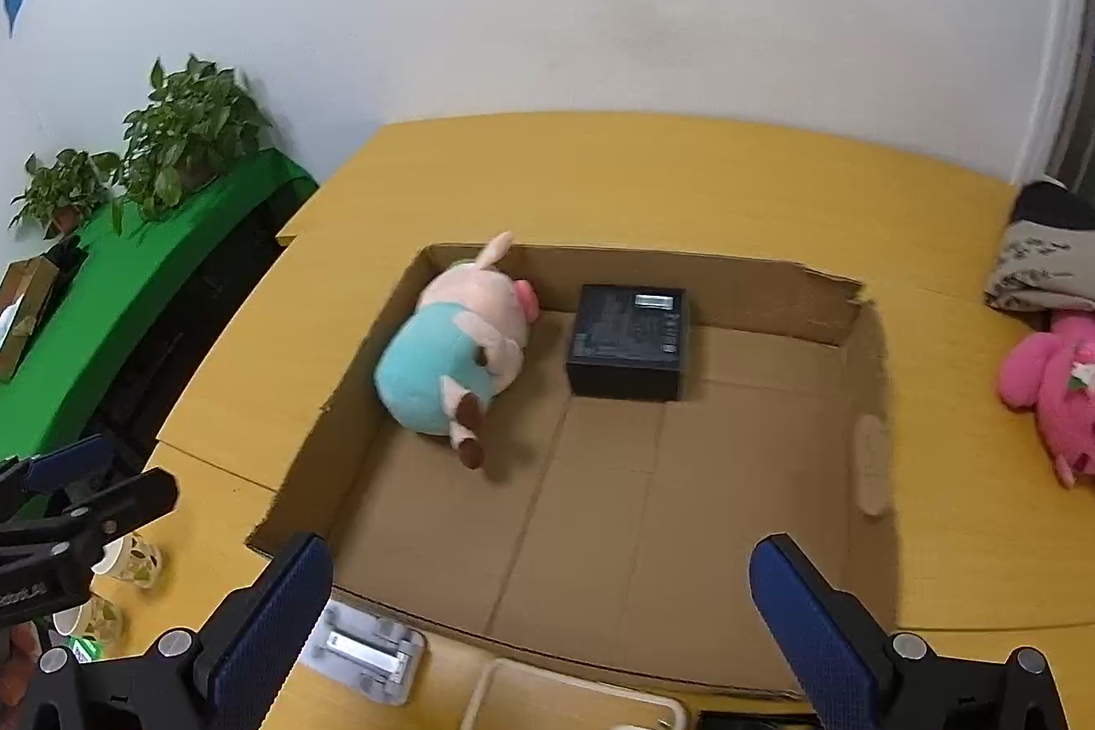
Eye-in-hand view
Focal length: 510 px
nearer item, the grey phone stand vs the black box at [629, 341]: the grey phone stand
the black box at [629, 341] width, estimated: 9.6 cm
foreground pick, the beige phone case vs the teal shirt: the beige phone case
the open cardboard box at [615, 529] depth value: 36.0 cm
